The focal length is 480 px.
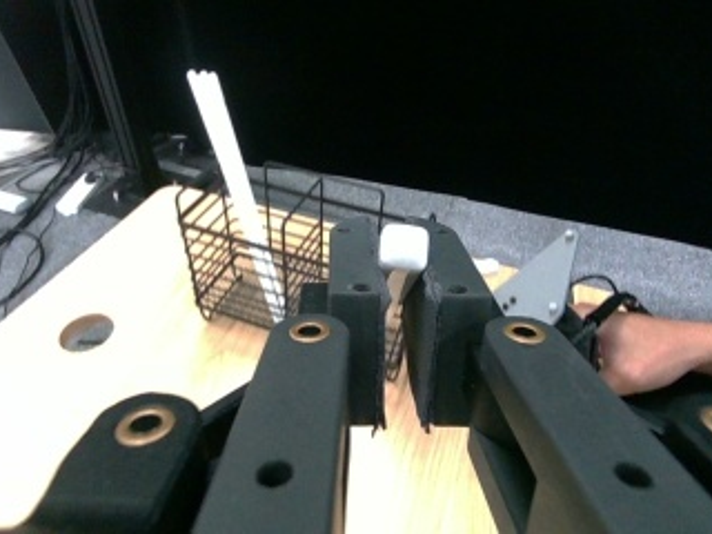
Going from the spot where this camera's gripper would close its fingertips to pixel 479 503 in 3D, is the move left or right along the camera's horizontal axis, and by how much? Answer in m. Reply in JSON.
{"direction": "right", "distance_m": 0.082}

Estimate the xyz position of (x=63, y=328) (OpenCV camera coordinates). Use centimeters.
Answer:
(-28.4, 5.9, 46.7)

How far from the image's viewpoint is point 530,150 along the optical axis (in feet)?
4.25

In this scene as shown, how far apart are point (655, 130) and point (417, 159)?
60.4 cm

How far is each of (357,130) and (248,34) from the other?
0.38 metres

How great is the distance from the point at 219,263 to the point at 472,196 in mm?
1065

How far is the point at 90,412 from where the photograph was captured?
1.320 ft

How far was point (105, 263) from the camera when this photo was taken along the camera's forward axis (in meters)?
0.54

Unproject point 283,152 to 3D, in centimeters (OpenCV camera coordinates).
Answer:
(-22.4, -35.6, 150.1)

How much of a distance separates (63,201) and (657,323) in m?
1.81

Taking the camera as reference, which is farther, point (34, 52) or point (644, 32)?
point (34, 52)

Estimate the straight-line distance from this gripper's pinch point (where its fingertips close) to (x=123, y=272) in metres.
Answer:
0.49

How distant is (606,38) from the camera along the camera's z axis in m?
1.07

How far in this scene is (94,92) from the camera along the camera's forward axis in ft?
5.34

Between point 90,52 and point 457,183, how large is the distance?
1096 mm

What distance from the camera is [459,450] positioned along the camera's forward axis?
0.39 meters

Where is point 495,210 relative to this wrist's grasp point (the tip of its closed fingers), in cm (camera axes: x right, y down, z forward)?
(48.9, -20.6, 162.2)

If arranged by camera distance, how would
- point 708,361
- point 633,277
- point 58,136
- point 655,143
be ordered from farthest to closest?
point 58,136
point 633,277
point 655,143
point 708,361

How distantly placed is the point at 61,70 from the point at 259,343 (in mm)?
1555

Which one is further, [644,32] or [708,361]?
[644,32]

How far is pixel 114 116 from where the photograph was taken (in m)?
1.47

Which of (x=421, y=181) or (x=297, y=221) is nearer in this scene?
(x=297, y=221)

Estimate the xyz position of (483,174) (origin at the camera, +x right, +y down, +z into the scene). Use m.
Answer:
(0.367, -0.265, 1.384)

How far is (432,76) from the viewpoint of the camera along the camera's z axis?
48.07 inches

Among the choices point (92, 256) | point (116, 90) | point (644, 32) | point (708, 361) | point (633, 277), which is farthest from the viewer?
point (633, 277)

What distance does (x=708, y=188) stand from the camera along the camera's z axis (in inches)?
49.35

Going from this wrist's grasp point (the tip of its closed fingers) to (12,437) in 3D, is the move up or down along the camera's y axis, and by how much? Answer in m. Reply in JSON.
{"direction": "down", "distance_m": 0.134}
